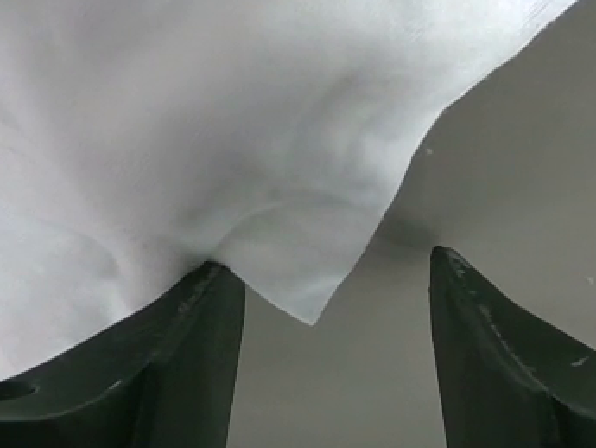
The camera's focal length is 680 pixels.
Query: Say the depth of pixel 456,286. Answer in mm.
Result: 118 millimetres.
Query: Say the depth of pixel 6,253. Answer in mm.
Result: 152 millimetres.
Query: Say the depth of pixel 221,372. Answer in mm.
Result: 124 millimetres.
Query: Say the depth of pixel 182,286. Answer in mm.
Result: 121 millimetres.
